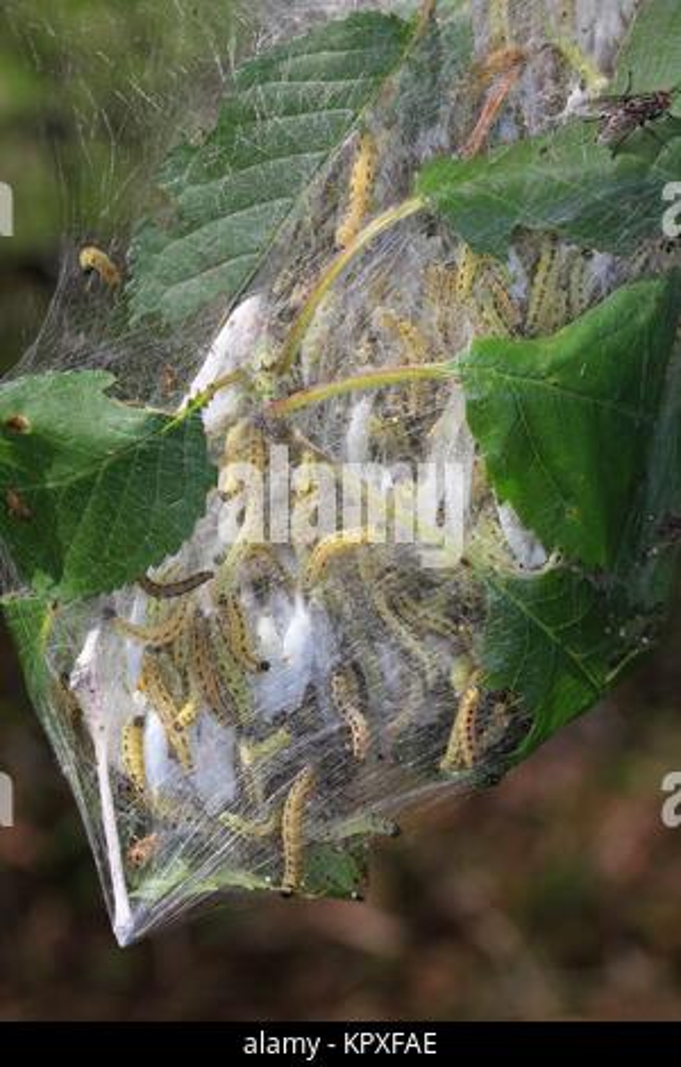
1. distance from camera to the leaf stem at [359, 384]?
About 41.6 cm
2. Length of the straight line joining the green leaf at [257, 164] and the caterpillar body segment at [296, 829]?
About 10.6 cm
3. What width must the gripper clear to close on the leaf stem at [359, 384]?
About 0.2 cm
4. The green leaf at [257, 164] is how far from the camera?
About 42.9 cm
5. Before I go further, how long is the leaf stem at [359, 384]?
About 2.7 cm
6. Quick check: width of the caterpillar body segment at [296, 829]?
About 0.3 cm
